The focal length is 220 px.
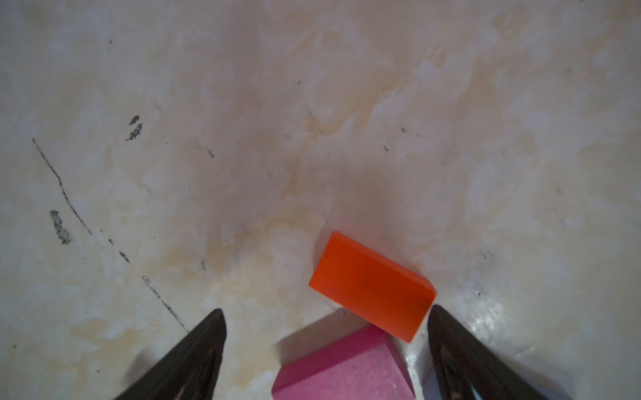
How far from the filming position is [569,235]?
9.9 cm

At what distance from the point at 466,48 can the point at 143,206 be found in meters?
0.184

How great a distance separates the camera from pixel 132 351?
0.135 meters

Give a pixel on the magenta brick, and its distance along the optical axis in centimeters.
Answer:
[343,374], 10.2 centimeters

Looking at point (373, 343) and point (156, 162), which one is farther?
point (156, 162)

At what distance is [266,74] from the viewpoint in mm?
115

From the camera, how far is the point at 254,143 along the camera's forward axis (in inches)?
4.64

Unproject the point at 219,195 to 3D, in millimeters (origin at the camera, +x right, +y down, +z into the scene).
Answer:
(-56, 0, 122)

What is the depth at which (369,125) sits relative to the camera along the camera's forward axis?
0.358 ft

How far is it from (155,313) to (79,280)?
0.179 feet

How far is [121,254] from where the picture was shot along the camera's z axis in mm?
133

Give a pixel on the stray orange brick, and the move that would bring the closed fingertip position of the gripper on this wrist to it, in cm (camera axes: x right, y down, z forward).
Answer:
(372, 286), offset (2.2, -1.3, 0.5)

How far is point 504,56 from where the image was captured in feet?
0.326

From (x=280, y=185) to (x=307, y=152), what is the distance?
0.070 ft

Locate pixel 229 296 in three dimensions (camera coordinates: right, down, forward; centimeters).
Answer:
(-5.1, 5.2, 12.4)

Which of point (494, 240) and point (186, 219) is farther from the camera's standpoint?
point (186, 219)

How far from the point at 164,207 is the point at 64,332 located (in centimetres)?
10.5

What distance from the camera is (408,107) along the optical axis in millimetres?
106
